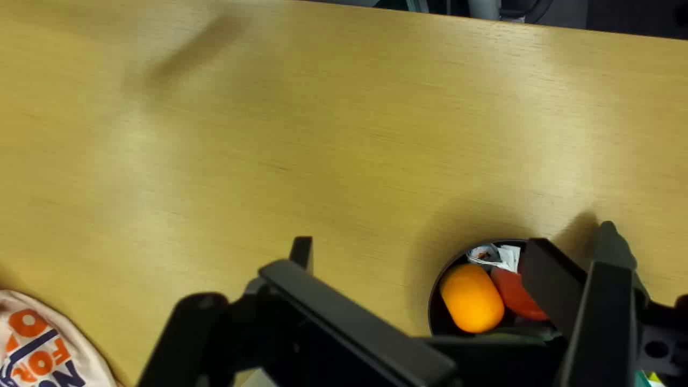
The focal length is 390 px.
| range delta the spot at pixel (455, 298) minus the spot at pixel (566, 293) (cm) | 29.4 |
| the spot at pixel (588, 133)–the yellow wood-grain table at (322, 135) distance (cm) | 30.1 |
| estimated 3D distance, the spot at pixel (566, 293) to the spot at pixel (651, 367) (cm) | 5.7 |
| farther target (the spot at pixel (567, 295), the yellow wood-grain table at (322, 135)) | yellow wood-grain table at (322, 135) |
